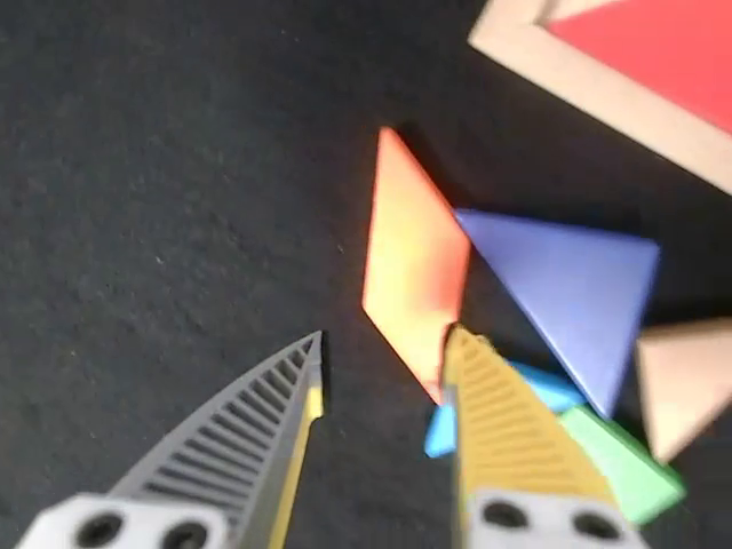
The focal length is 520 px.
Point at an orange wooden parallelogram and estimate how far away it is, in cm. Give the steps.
Location: (414, 256)
Edges: (366, 261), (466, 271)
Apparent span = √((466 - 366)² + (271 - 261)²) = 100 px
True span ≈ 2.6 cm
Distance = focal length × true span / apparent span = 520 × 2.6 / 100 = 13.5 cm
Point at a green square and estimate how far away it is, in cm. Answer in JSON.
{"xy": [628, 468], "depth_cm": 13.7}
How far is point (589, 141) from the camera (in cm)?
11.6
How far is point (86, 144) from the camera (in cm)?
14.0
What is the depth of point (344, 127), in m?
0.124
